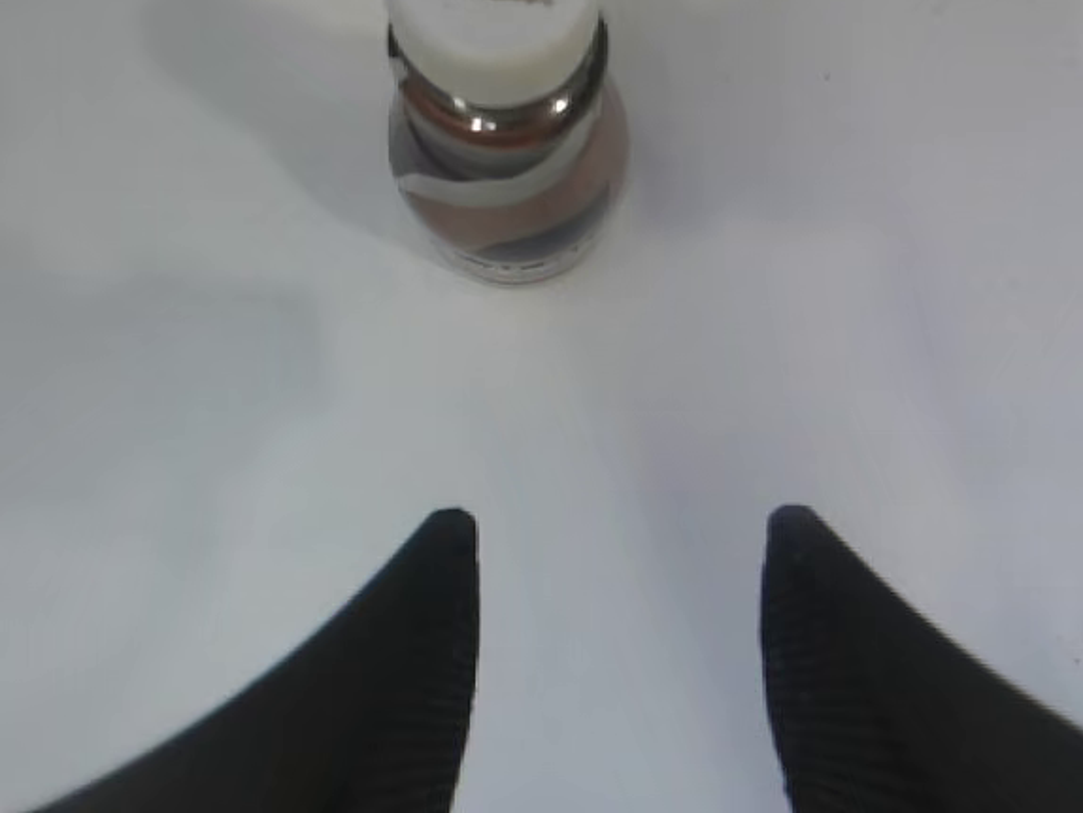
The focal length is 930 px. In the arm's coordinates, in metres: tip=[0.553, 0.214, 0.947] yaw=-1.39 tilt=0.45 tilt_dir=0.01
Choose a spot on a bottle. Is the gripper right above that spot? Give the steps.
Bottle: pixel (510, 134)
Where the gripper would land: (569, 468)
Error right in the image ≈ -0.016 m
Error up in the image ≈ 0.068 m
Image right, in the arm's axes = (cos(yaw), sin(yaw)) = (cos(-1.39), sin(-1.39)) = (0.180, -0.984)
Image up, in the arm's axes = (-sin(yaw), cos(yaw)) = (0.984, 0.180)
Move = error right × image right + error up × image up = -0.016 × (0.180, -0.984) + 0.068 × (0.984, 0.180) = (0.064, 0.028) m
Target = tip + move = (0.553, 0.214) + (0.064, 0.028) = (0.617, 0.242) m
Distance to move = √(0.064² + 0.028²) = 0.070 m
Lined up (within 0.02 m)? 0.070 ≥ 0.02, so no
